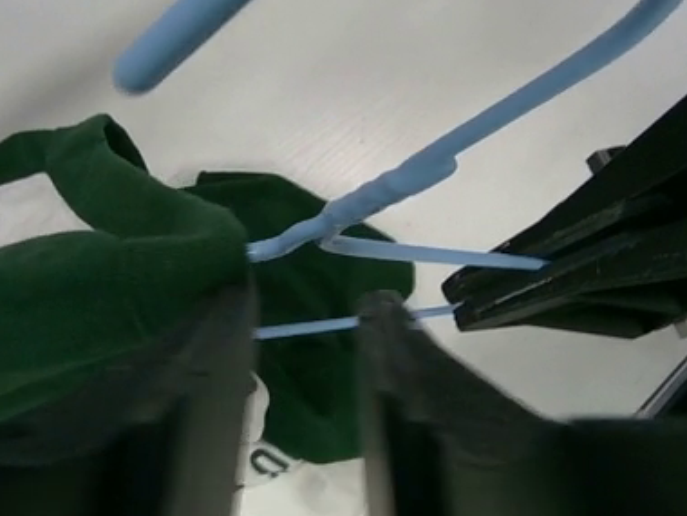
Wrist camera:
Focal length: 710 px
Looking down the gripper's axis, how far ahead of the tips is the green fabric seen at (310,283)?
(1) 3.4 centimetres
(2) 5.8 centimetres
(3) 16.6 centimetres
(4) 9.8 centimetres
(3) 16.6 centimetres
